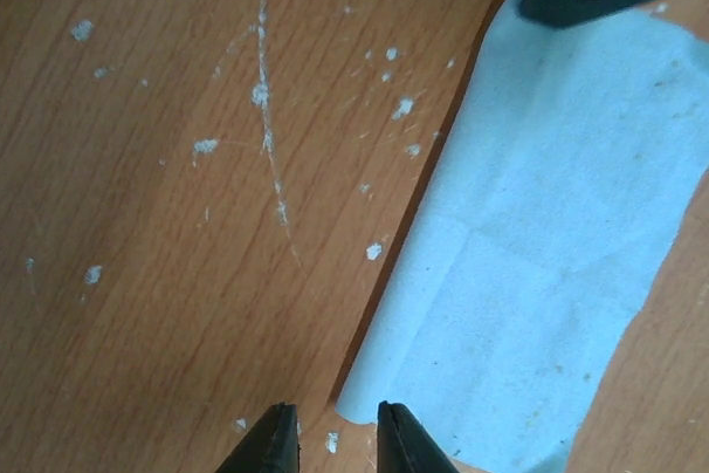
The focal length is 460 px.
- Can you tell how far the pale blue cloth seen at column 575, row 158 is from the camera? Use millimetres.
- 128 mm, roughly.
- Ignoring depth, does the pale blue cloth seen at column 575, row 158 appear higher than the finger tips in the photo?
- Yes.
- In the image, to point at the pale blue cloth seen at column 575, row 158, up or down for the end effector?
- Up, as the camera sees it.
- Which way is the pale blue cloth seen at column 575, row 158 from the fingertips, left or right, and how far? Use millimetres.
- 67 mm right, approximately.
